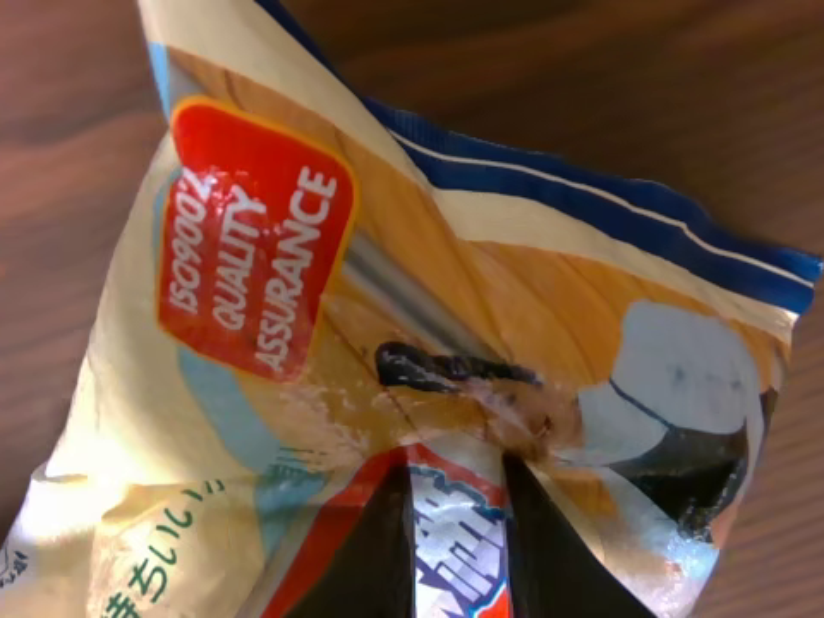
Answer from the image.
Shift the hand to face the packet at <431, 375>: how much over and up or down?
a) left: 0.1 cm, up: 2.1 cm
b) left: 0.1 cm, down: 2.1 cm
a)
How far must the jaws travel forward to reach the level of the packet at <431, 375>, in cm?
0.9 cm
